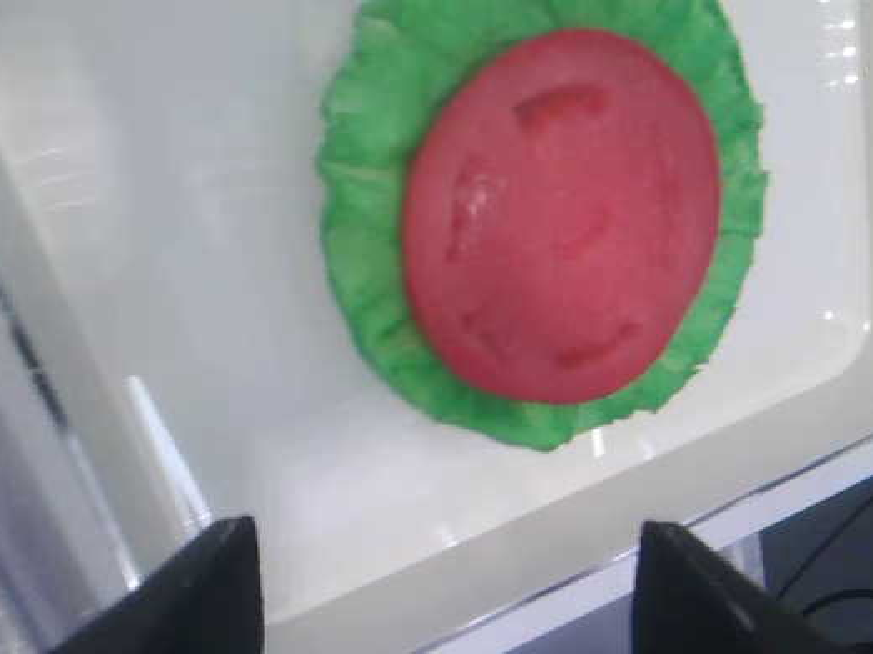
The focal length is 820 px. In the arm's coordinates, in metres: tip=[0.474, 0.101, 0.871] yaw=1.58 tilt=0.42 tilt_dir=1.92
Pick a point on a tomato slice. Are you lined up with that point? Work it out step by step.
Tomato slice: pixel (561, 212)
Where the gripper would land: (301, 398)
Offset right in the picture: about 0.052 m
Offset up in the picture: about 0.046 m
Picture right, in the arm's axes = (cos(yaw), sin(yaw)) = (cos(1.58), sin(1.58)) = (-0.009, 1.000)
Picture up, in the arm's axes = (-sin(yaw), cos(yaw)) = (-1.000, -0.009)
Move = offset right * picture right + offset up * picture up = 0.052 * (-0.009, 1.000) + 0.046 * (-1.000, -0.009) = (-0.046, 0.052) m
Goal = tip + move = (0.474, 0.101) + (-0.046, 0.052) = (0.428, 0.153) m
Length of the move = sqrt((-0.046)^2 + 0.052^2) = 0.069 m
Lined up (within 0.02 m)? 0.069 >= 0.02, so no
